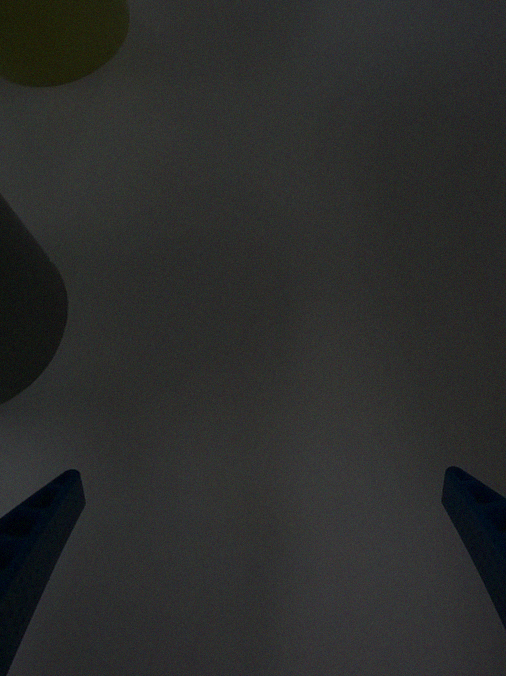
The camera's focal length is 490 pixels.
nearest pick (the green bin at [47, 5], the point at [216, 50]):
green bin at [47, 5]
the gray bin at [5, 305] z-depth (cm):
32.2
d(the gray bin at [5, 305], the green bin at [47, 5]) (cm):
28.8
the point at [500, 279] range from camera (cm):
39.1
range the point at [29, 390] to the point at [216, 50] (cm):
37.8
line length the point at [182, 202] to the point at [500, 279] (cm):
28.0
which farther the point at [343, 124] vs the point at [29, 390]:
point at [343, 124]
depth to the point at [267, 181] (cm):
44.1
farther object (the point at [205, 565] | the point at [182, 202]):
point at [182, 202]
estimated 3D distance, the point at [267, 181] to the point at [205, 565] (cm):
32.1
